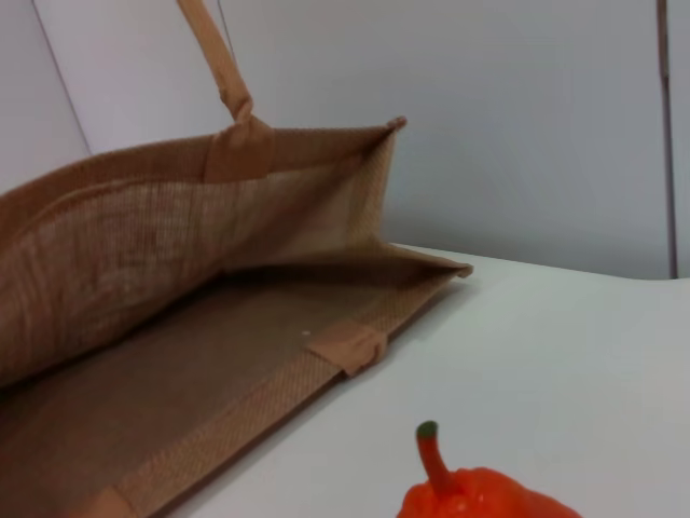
> how far between the surface at x=214, y=489 and the surface at x=154, y=373
I need it in centimetres.
The direct distance between the surface at x=214, y=489 and the surface at x=154, y=373 works out to 14.2 centimeters.
> how far between the surface at x=492, y=70 and the surface at x=239, y=97
I need it in centimetres.
The direct distance between the surface at x=492, y=70 and the surface at x=239, y=97 works out to 16.1 centimeters.
> how far between the surface at x=574, y=72 and the surface at x=477, y=206
I need it in centimetres.
The direct distance between the surface at x=574, y=72 and the surface at x=477, y=206 works out to 12.4 centimeters.
> Say which is nearer to the lens: the surface at x=239, y=97 or the surface at x=154, y=373.
Of the surface at x=239, y=97 and the surface at x=154, y=373, the one in front from the camera's view is the surface at x=239, y=97.
> Please determine whether the surface at x=477, y=206 is closer to the camera than the surface at x=574, y=72. Reply YES or NO.
NO
> Range to the surface at x=577, y=416? I need it in centimetres.
Seen from the camera, the surface at x=577, y=416 lies at a depth of 29.1 centimeters.
